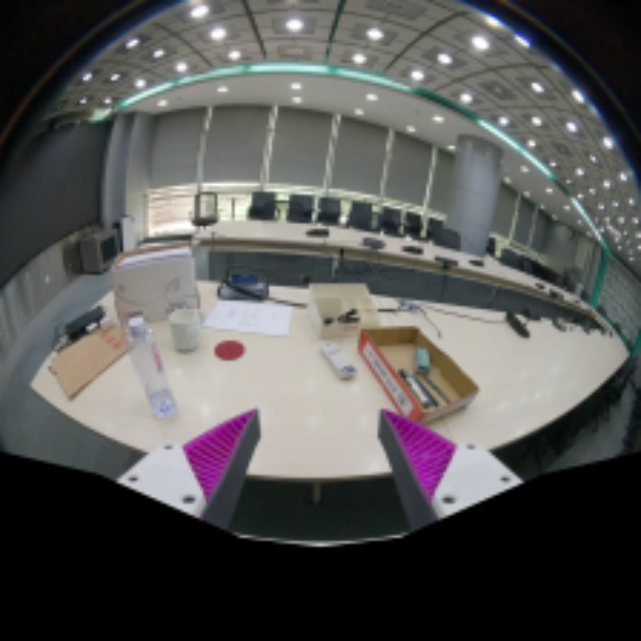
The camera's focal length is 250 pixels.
Query: How far does the surface at (250, 227) lie from the point of view of this shot? (Unit: cm) A rough figure will do. Spell it out.
Result: two hundred thirty-six centimetres
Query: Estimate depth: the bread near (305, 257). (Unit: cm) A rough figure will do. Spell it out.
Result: bread not visible
Query: is there a slim pinkish bottle here
Answer yes or no.
Result: yes
Query: Where in the image can you see the white mug?
Result: (187, 333)
Query: What is the distance between the surface at (327, 184) and the open cardboard box near (419, 370), measured point to point? (Unit: cm) A rough figure will do. Spell it out.
Result: five hundred twenty-five centimetres
Query: Does the gap between the lens and the long pale table near (287, 402) exceed 100 centimetres? Answer yes or no.
Result: no
Query: Is the surface at (433, 296) out past 520 centimetres from the camera? Answer yes or no.
Result: no
